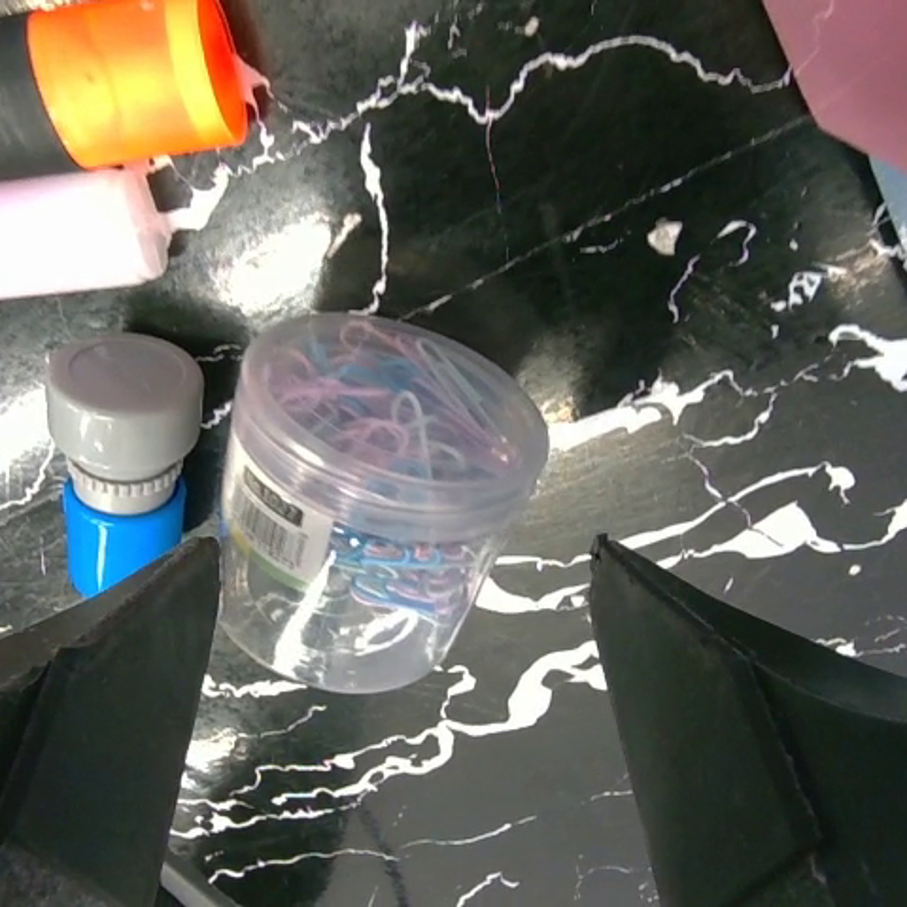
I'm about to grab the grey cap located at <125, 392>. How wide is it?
3.1 centimetres.
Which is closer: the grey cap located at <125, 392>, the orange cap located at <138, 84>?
The orange cap.
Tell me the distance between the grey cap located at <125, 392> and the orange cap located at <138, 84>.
5.8 centimetres.
